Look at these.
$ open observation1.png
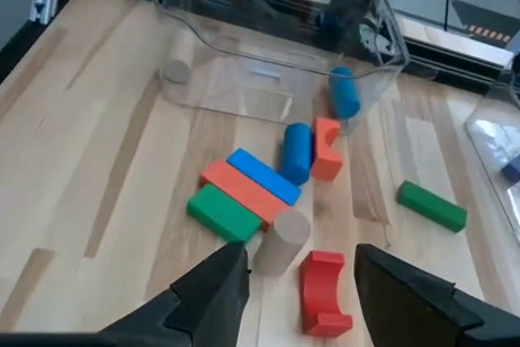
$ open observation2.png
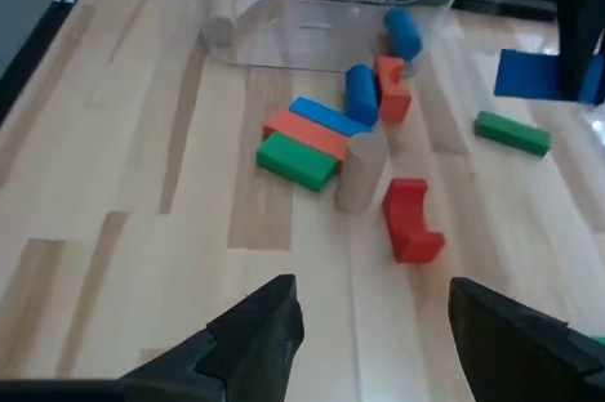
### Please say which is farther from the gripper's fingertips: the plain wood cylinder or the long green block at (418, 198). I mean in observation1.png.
long green block

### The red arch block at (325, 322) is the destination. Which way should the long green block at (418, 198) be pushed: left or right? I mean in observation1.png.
left

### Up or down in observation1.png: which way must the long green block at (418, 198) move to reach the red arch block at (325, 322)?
down

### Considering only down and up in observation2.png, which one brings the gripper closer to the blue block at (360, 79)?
up

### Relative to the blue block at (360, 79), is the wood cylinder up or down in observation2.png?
down

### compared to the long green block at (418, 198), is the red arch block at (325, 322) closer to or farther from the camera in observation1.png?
closer

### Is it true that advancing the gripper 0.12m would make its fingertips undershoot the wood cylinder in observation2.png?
Yes

